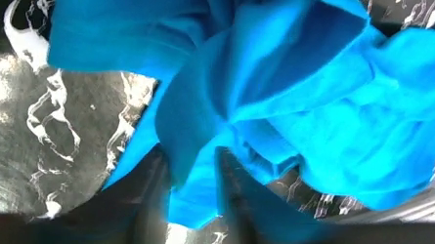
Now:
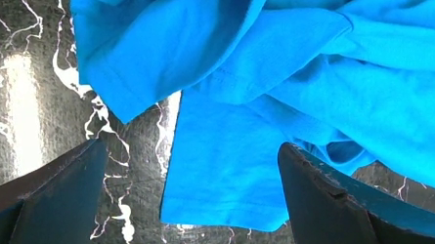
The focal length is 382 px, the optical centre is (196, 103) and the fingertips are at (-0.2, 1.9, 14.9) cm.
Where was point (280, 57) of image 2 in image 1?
[307, 93]
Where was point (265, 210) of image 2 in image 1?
[196, 208]
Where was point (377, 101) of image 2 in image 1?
[334, 131]
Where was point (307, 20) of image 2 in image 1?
[347, 64]
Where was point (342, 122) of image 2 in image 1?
[310, 152]
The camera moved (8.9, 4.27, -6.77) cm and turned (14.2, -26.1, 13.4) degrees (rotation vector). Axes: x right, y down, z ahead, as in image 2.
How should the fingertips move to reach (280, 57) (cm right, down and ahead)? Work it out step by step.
In image 1: (307, 93)
Lens distortion: small
Without the rotation = (307, 93) rotated by (-14.2, 26.1, -13.4) degrees = (552, 142)
Disparity in x = 552 - 280 = 272 px
Pixels from centre = 552 - 196 = 356 px
Depth = (focal length · move right - pixels from centre · move ahead) / disparity = (382 · 8.9 - 356 · (-6.77)) / 272 = (3399.8 - (-2410.12)) / 272 = 5809.92 / 272 = 21.4 cm
Right of the camera = (x - centre x) · depth / focal length = (280 - 196) · 21.4 / 382 = 4.7 cm
Down from the camera = (y - centre y) · depth / focal length = (57 - 103) · 21.4 / 382 = -2.6 cm
From the fingertips = (right, down, depth) - fingertips = (4.7, -2.6, 21.4) - (-0.2, 1.9, 14.9) = (4.9, -4.5, 6.5) cm
Between the fingers? no
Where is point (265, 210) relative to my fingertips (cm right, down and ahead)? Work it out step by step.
In image 1: (196, 208)
Lens distortion: small
Without the rotation = (196, 208) rotated by (-14.2, 26.1, -13.4) degrees = (440, 317)
Disparity in x = 440 - 265 = 175 px
Pixels from centre = 440 - 196 = 244 px
Depth = (focal length · move right - pixels from centre · move ahead) / disparity = (382 · 8.9 - 244 · (-6.77)) / 175 = (3399.8 - (-1651.88)) / 175 = 5051.68 / 175 = 28.9 cm
Right of the camera = (x - centre x) · depth / focal length = (265 - 196) · 28.9 / 382 = 5.2 cm
Down from the camera = (y - centre y) · depth / focal length = (210 - 103) · 28.9 / 382 = 8.1 cm
From the fingertips = (right, down, depth) - fingertips = (5.2, 8.1, 28.9) - (-0.2, 1.9, 14.9) = (5.4, 6.2, 14.0) cm
Between the fingers? no
